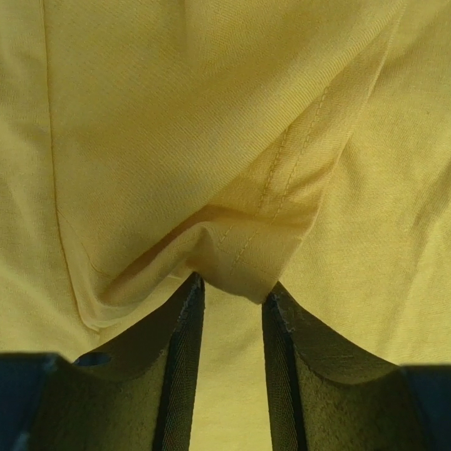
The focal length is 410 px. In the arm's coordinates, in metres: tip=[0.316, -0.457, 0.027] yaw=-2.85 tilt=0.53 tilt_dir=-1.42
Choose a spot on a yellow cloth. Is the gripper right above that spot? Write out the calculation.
Yellow cloth: at (361, 149)
Where the gripper would land: (231, 278)
Error right in the image ≈ 0.047 m
Error up in the image ≈ 0.045 m
Image right, in the arm's axes = (cos(yaw), sin(yaw)) = (cos(-2.85), sin(-2.85)) = (-0.958, -0.287)
Image up, in the arm's axes = (-sin(yaw), cos(yaw)) = (0.287, -0.958)
Move = error right × image right + error up × image up = 0.047 × (-0.958, -0.287) + 0.045 × (0.287, -0.958) = (-0.032, -0.057) m
Goal = tip + move = (0.316, -0.457) + (-0.032, -0.057) = (0.284, -0.514) m
Length of the move = √((-0.032)² + (-0.057)²) = 0.065 m
Lined up (within 0.02 m)? 0.065 ≥ 0.02, so no
